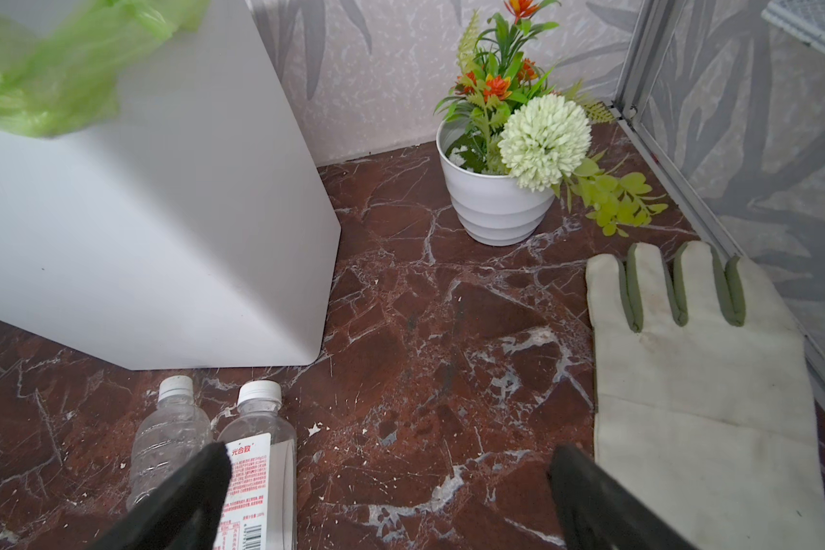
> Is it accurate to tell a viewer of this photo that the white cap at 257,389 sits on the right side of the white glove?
no
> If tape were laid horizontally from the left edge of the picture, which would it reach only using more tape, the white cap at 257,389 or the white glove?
the white glove
